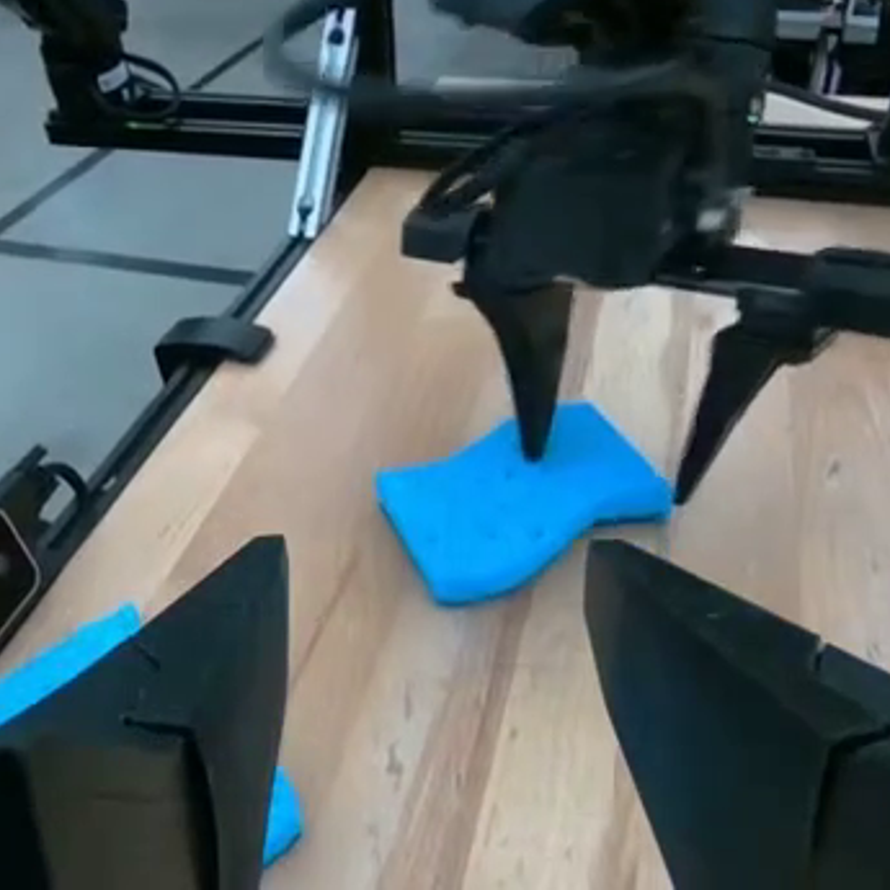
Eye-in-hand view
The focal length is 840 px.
How far is the blue sponge at (488, 512) displaced sideways from the gripper fingers?
1. right 3.5 centimetres 2. left 3.5 centimetres
Answer:
1
What forward advance puts the fingertips level with the blue sponge at (488, 512)?
1. 12.5 centimetres 2. 19.6 centimetres
Answer:
2
